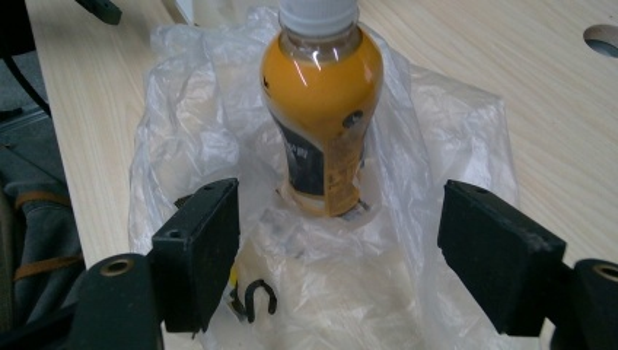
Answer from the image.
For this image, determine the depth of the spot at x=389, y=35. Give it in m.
Around 0.339 metres.

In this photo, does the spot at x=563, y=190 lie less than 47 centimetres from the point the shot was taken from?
yes

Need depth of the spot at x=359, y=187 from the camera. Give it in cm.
Looks like 22.8 centimetres.

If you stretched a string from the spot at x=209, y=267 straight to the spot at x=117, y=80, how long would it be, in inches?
roughly 13.2 inches

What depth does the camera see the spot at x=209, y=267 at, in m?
I'd say 0.075 metres.

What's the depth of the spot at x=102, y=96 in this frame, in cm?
I'd estimate 32.3 centimetres.

